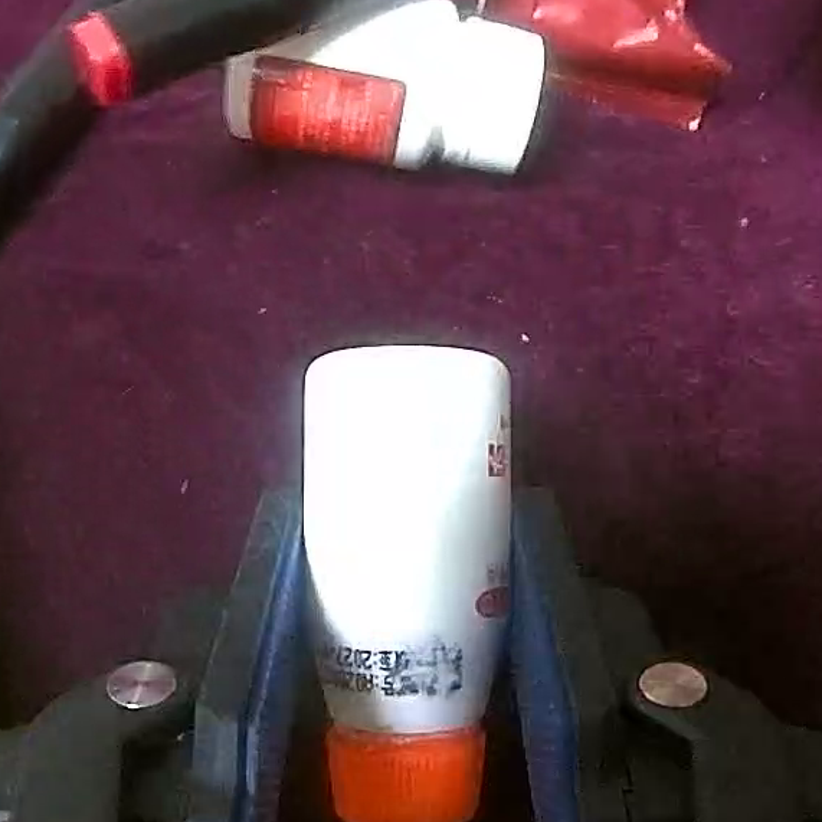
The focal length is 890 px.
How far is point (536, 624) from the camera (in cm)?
9.3
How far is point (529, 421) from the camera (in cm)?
15.8
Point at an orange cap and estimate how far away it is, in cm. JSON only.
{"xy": [405, 791], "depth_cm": 9.4}
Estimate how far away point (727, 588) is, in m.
0.146
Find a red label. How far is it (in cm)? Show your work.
Position in the image: (301, 108)
Endpoints: (251, 97), (400, 124)
Apparent size = sqrt((400 - 251)**2 + (124 - 97)**2) = 151 px
Physical size ~ 2.8 cm
Distance from the camera = focal length * physical size / apparent size = 890 * 2.8 / 151 = 16.5 cm
